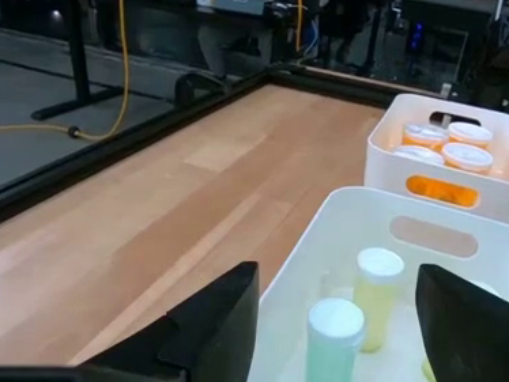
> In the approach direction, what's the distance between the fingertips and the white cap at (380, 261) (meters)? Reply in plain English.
Looking down the gripper's axis, the fingertips are behind the white cap at (380, 261) by 0.131m.
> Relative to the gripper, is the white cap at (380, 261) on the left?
no
